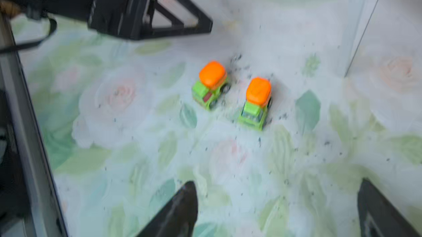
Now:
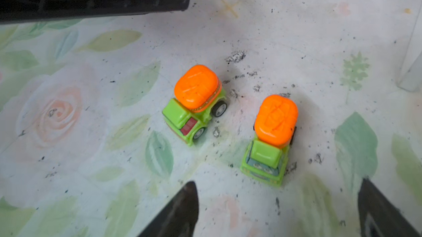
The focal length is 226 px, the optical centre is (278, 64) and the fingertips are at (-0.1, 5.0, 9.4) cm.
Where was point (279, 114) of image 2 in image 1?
[260, 86]
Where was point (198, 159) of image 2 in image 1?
[212, 118]
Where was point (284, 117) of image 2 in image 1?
[263, 88]
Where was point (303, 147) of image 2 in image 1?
[276, 110]
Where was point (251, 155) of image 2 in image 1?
[243, 110]
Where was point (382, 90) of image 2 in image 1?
[327, 77]
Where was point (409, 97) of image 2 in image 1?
[343, 81]
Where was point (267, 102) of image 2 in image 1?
[254, 81]
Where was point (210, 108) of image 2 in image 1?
[220, 87]
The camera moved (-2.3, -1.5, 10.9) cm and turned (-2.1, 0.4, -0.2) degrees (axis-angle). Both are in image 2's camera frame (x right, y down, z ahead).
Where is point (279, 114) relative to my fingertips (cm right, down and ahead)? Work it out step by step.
In image 1: (260, 86)
Lens distortion: small
Without the rotation = (260, 86) rotated by (2.1, -0.4, 0.2) degrees = (258, 78)
Parallax in y = 78 - 114 = -36 px
Pixels from centre = 78 - 64 = 14 px
Depth = (focal length * move down - pixels from centre * move ahead) / parallax = (226 * (-1.5) - 14 * 10.9) / (-36) = (-339 - 152.6) / (-36) = -491.6 / (-36) = 13.7 cm
Right of the camera ~ 0.1 cm
Down from the camera ~ 2.8 cm
Offset = (right, down, depth) - fingertips = (0.1, 2.8, 13.7) - (-0.1, 5.0, 9.4) = (0.2, -2.2, 4.3) cm
Between the fingers? no
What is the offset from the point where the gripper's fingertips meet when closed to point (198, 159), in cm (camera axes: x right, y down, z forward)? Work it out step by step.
In image 1: (212, 118)
Lens distortion: small
Without the rotation = (212, 118) rotated by (2.1, -0.4, 0.2) degrees = (211, 109)
Parallax in y = 109 - 159 = -50 px
Pixels from centre = 109 - 64 = 45 px
Depth = (focal length * move down - pixels from centre * move ahead) / parallax = (226 * (-1.5) - 45 * 10.9) / (-50) = (-339 - 490.5) / (-50) = -829.5 / (-50) = 16.6 cm
Right of the camera ~ -5.8 cm
Down from the camera ~ 6.5 cm
Offset = (right, down, depth) - fingertips = (-5.8, 6.5, 16.6) - (-0.1, 5.0, 9.4) = (-5.7, 1.5, 7.2) cm
Between the fingers? no
